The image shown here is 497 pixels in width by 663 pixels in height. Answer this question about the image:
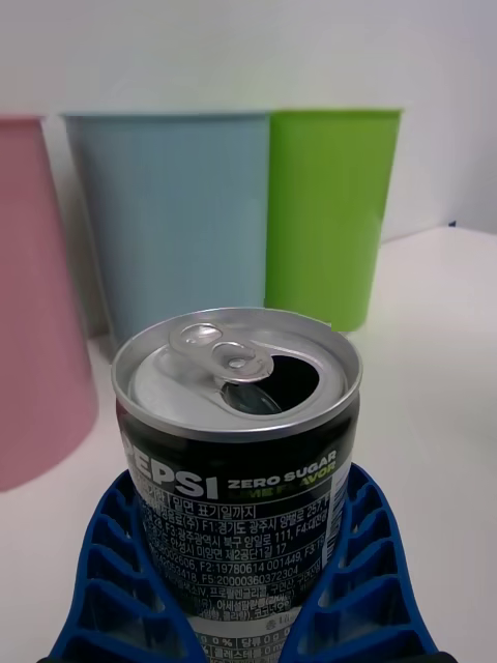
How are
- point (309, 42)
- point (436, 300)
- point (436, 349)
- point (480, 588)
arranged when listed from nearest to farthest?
point (480, 588) < point (436, 349) < point (309, 42) < point (436, 300)

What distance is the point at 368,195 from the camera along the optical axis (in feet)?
1.257

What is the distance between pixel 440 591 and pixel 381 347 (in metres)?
0.254

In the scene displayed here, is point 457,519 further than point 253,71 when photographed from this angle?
No

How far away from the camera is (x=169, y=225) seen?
287 millimetres

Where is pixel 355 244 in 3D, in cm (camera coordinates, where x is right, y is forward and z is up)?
(10.8, 40.5, 8.8)

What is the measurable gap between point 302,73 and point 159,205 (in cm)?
32.3

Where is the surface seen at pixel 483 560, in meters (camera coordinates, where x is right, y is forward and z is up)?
(0.131, 0.223, -0.126)

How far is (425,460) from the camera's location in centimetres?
29.0

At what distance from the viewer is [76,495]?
0.887 feet

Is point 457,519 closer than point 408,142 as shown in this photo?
Yes

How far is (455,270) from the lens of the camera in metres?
0.618

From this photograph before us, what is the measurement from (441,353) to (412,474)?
18.0 centimetres

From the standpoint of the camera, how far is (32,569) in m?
0.227

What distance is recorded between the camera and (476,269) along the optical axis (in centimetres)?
62.0

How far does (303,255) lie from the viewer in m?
0.401

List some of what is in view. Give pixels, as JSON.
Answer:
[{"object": "can", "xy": [241, 456]}]

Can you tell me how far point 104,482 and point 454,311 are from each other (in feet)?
1.434
